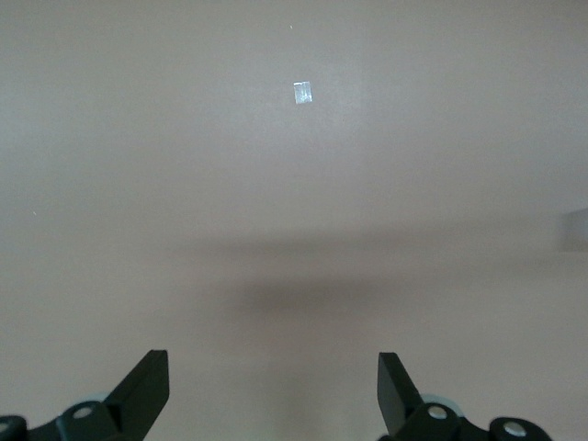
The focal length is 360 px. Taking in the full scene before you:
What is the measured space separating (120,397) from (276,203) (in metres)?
0.457

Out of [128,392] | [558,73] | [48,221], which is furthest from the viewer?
[48,221]

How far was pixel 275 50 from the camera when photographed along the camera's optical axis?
20.36 inches

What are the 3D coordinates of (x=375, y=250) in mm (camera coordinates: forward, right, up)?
(572, 126, -42)

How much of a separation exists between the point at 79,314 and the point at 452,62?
722 mm

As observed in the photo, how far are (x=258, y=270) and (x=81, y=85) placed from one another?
39.2cm

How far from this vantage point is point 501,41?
506 millimetres

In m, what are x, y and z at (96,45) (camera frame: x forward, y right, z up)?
(0.523, -0.297, 0.266)

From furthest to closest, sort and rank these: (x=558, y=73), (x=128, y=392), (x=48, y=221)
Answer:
(x=48, y=221)
(x=558, y=73)
(x=128, y=392)

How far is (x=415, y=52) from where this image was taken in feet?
1.680

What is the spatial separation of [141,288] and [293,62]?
43.5cm

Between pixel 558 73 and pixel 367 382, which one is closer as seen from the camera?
pixel 558 73

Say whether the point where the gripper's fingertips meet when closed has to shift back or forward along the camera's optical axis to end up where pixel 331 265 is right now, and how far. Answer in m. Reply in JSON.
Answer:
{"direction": "forward", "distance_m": 0.414}

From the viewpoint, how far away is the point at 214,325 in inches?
23.77

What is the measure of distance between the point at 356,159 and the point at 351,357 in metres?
0.334

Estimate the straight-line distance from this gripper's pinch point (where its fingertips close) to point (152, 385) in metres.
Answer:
0.053

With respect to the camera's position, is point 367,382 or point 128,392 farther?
point 367,382

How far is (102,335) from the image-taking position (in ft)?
2.015

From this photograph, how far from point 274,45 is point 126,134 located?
26.3 cm

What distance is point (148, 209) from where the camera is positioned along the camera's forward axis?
571 millimetres

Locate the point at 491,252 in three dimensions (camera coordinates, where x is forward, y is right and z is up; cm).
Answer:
(56.7, 31.1, -4.4)

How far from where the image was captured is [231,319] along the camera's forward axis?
1.971 ft

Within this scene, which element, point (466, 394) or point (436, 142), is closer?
point (436, 142)

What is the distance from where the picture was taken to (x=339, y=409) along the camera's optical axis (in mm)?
628

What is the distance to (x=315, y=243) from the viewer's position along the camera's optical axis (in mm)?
573

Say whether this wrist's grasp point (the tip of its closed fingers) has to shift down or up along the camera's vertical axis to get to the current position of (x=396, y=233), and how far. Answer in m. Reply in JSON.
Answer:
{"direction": "up", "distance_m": 0.047}

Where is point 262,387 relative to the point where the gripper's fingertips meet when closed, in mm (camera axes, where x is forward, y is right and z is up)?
(459, -50, -224)
